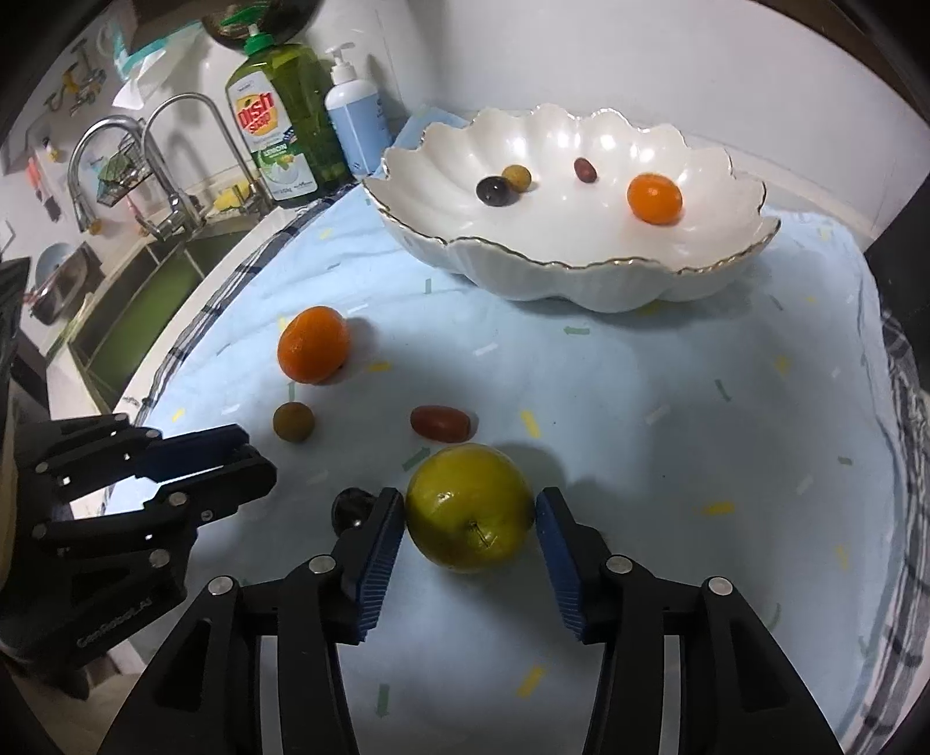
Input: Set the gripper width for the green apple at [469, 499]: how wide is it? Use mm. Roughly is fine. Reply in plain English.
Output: About 43 mm, judging by the image.
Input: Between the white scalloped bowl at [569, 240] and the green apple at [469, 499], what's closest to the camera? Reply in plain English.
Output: the green apple
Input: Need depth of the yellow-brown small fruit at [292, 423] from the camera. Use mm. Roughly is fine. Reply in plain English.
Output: Around 172 mm.
